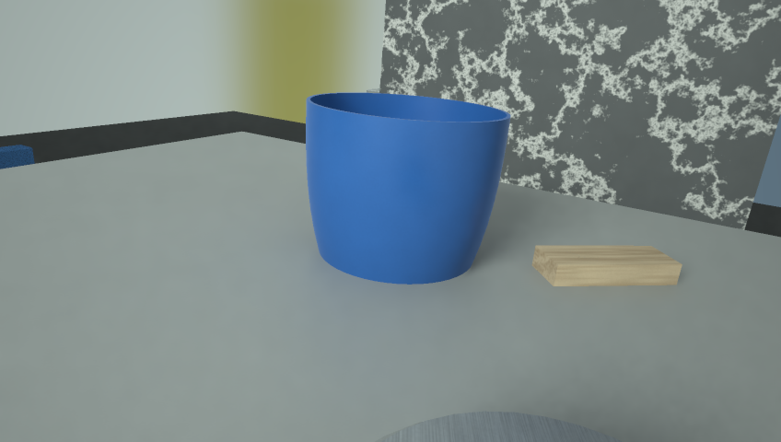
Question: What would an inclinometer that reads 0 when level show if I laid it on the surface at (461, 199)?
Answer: 85 deg

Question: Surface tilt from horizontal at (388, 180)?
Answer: 87 deg

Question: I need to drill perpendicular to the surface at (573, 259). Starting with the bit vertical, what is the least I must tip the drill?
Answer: 0 deg

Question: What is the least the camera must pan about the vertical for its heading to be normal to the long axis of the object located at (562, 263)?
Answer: 10 deg

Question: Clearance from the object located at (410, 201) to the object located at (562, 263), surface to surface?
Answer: 2.8 cm

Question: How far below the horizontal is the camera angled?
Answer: 19 deg

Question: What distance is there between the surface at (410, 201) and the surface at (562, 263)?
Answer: 8.5 cm

